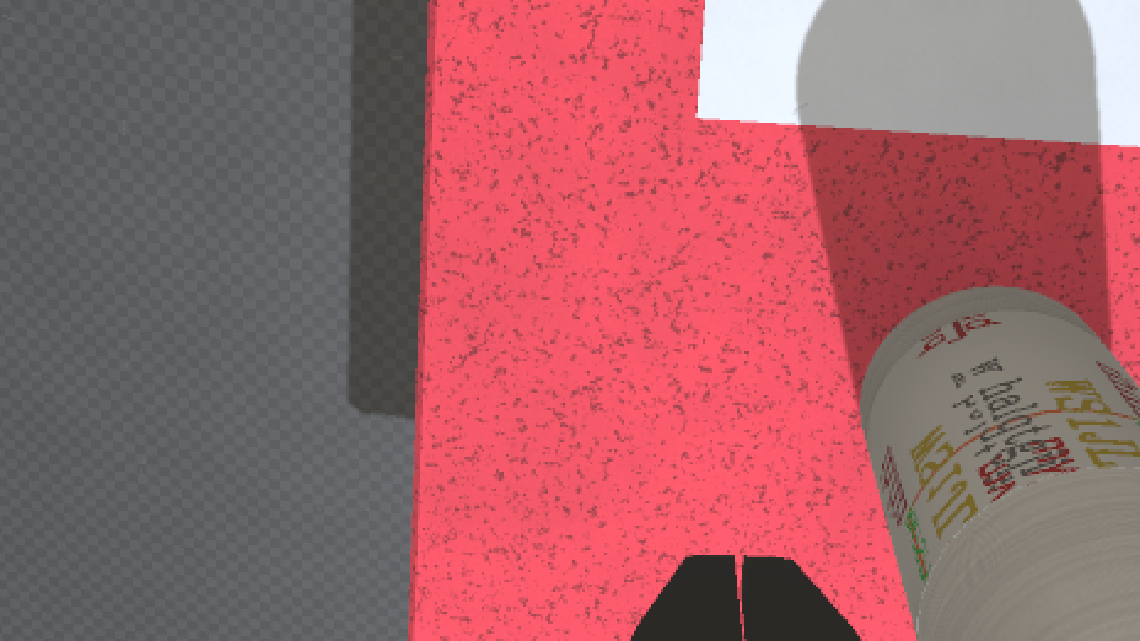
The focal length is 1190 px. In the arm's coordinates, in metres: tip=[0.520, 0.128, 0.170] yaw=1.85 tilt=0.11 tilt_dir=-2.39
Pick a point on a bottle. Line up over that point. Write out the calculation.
Bottle: pixel (1060, 546)
Going straight down, the gripper lands at: (725, 186)
Offset right in the picture ≈ 0.046 m
Offset up in the picture ≈ -0.024 m
Picture right, in the arm's axes = (cos(yaw), sin(yaw)) = (cos(1.85), sin(1.85)) = (-0.276, 0.961)
Picture up, in the arm's axes = (-sin(yaw), cos(yaw)) = (-0.961, -0.276)
Move = offset right × picture right + offset up × picture up = 0.046 × (-0.276, 0.961) + (-0.024) × (-0.961, -0.276) = (0.010, 0.051) m
Goal = tip + move = (0.520, 0.128) + (0.010, 0.051) = (0.530, 0.179) m
Length of the move = √(0.010² + 0.051²) = 0.052 m
Already lined up (within 0.02 m)? 0.052 ≥ 0.02, so no
